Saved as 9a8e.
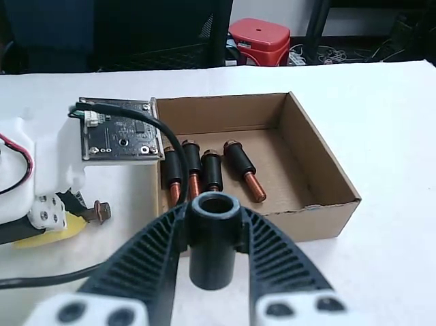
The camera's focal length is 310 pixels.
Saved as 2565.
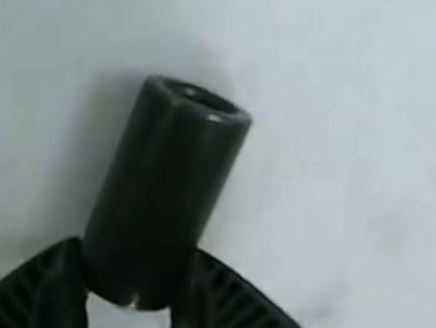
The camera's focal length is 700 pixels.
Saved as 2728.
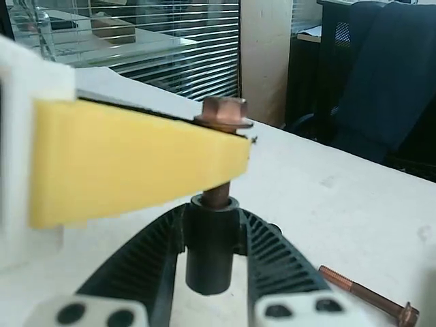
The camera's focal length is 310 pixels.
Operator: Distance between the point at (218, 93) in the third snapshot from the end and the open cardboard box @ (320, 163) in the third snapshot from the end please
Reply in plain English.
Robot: The open cardboard box @ (320, 163) in the third snapshot from the end lies at a distance from the point at (218, 93) in the third snapshot from the end of about 192 mm.
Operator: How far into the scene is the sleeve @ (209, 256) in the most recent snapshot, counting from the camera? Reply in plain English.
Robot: Looking through the camera, the sleeve @ (209, 256) in the most recent snapshot is about 123 mm away.
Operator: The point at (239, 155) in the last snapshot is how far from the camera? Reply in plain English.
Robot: The distance between the lens and the point at (239, 155) in the last snapshot is 107 mm.
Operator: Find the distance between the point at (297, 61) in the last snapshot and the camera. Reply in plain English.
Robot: From where the picture was taken, the point at (297, 61) in the last snapshot is about 1682 mm away.
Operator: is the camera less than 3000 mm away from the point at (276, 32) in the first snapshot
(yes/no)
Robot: Yes
